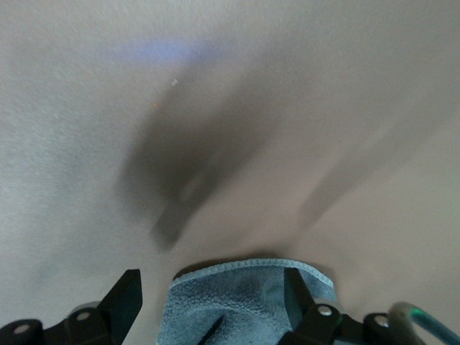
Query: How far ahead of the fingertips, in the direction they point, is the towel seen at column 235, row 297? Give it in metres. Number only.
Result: 0.010
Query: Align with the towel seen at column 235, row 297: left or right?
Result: right
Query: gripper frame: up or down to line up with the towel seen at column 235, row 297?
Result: down
